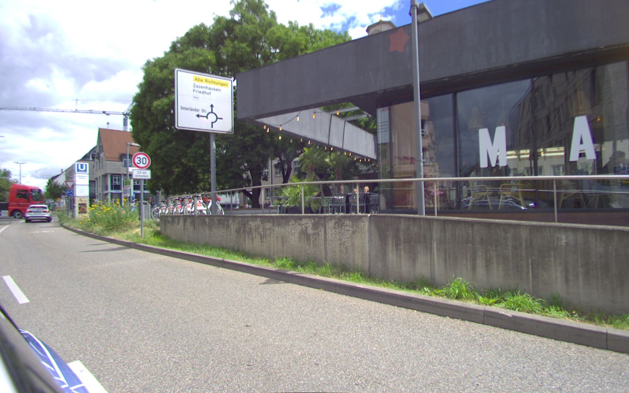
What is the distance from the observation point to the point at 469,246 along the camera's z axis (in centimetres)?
441

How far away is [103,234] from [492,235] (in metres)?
13.9

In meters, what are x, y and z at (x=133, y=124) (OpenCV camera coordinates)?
(-15.10, -5.92, 28.02)

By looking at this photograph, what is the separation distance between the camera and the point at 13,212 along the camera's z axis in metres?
36.8

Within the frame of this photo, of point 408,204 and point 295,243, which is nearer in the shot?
point 295,243

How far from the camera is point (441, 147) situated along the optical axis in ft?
36.7

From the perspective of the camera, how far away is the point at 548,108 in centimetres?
903

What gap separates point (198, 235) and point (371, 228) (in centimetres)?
637

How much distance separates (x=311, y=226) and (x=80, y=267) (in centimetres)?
563

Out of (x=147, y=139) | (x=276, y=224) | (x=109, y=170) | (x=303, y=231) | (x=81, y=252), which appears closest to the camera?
(x=303, y=231)

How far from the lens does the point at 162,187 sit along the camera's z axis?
1063 inches

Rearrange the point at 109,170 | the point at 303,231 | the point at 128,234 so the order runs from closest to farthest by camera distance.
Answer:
the point at 303,231 → the point at 128,234 → the point at 109,170

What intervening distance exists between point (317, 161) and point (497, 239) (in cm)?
1123

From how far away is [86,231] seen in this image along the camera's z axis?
15837 mm

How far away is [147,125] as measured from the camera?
28080 mm

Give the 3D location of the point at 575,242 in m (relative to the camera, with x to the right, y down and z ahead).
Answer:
(2.97, 0.51, 3.64)

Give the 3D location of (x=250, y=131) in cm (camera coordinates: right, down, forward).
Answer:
(-405, -426, 2246)

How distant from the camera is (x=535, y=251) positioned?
154 inches

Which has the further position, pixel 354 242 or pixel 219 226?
pixel 219 226

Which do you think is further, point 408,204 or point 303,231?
point 408,204

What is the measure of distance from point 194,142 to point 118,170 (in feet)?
155

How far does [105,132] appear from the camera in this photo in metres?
67.8

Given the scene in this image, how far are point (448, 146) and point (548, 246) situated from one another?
7854mm
